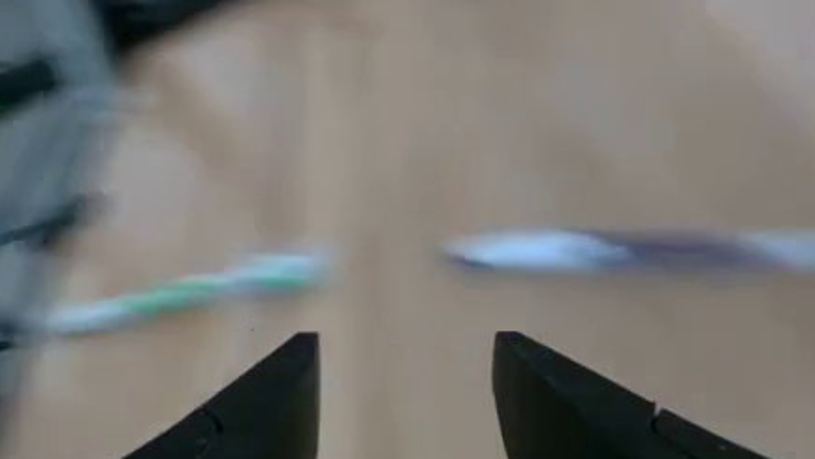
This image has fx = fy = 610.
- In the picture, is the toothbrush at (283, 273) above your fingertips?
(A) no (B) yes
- B
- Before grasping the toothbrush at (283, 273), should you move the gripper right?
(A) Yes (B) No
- B
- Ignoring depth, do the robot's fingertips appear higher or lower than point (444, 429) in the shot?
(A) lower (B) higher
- B
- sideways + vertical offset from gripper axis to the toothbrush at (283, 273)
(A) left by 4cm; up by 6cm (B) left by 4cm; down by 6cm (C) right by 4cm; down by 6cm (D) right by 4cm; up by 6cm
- B
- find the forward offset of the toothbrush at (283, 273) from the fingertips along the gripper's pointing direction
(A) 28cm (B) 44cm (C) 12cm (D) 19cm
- D
